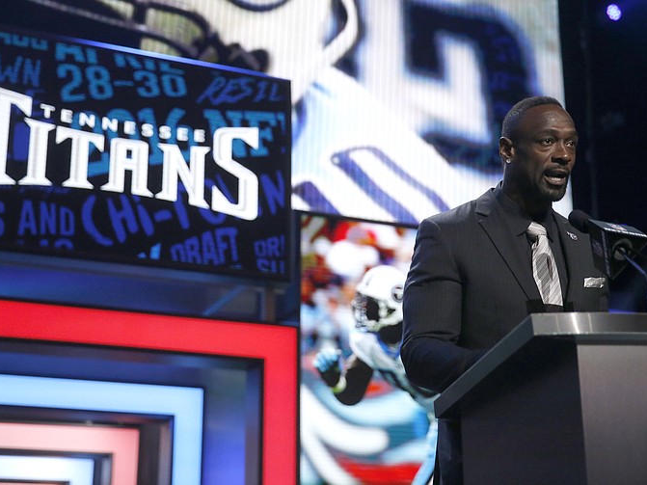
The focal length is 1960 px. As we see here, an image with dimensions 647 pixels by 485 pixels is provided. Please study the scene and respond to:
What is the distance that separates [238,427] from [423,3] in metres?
3.91

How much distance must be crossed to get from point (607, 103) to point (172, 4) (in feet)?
9.91

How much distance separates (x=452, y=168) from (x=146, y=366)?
3270 mm

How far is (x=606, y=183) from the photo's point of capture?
11.0 meters

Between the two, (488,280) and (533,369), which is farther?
(488,280)

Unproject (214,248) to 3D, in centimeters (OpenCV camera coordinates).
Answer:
(-43, 2, 779)

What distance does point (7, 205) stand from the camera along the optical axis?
7.18 m

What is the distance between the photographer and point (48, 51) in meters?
7.72

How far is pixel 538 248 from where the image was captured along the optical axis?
3.58m

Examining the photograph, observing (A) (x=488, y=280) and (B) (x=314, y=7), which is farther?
(B) (x=314, y=7)

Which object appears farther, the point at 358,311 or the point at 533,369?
the point at 358,311

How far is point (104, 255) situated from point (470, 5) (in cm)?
447

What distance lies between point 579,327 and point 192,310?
6651mm

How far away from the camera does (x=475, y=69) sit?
1093cm

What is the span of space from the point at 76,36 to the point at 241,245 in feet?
5.21

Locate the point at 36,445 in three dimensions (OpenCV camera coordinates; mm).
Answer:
(-1058, 749, 7240)

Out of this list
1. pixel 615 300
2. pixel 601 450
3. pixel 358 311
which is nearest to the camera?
pixel 601 450

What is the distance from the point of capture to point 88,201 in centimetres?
748

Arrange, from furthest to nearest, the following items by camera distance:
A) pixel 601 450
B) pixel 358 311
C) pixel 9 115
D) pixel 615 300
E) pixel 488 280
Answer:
pixel 615 300, pixel 358 311, pixel 9 115, pixel 488 280, pixel 601 450

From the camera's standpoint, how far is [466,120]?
34.9 ft

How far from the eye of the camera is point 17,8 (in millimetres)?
8702

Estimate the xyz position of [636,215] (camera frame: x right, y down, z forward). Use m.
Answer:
(1.72, -0.15, 10.79)

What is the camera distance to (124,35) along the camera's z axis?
29.8 feet
